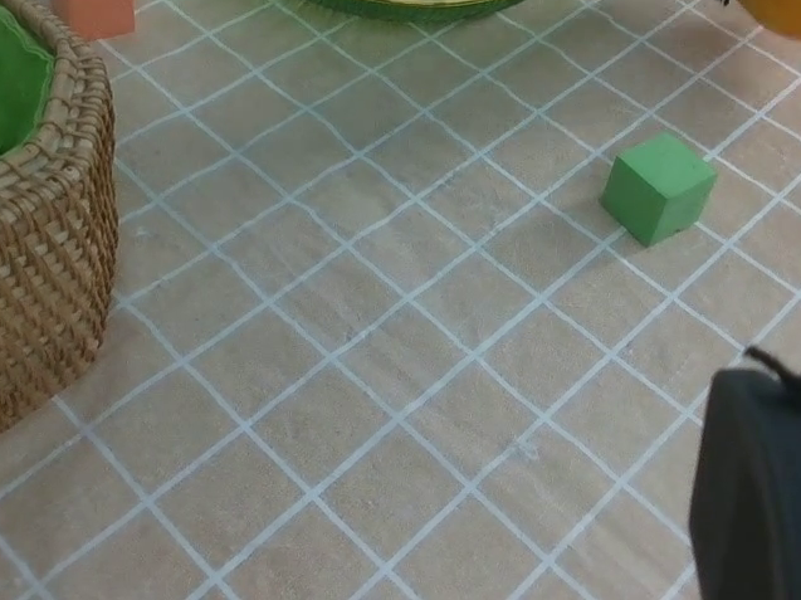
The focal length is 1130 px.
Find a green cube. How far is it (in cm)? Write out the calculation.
Position in the image: (660, 183)
Edges: (622, 226), (693, 151)
Size in pixels = sqrt((693 - 622)^2 + (226 - 151)^2) = 103 px
Real size ≈ 5.0 cm
Distance from the camera = focal length * real size / size in pixels = 1130 * 5.0 / 103 = 54.9 cm
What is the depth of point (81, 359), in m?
0.461
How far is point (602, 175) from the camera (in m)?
0.598
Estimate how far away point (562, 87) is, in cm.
64.8
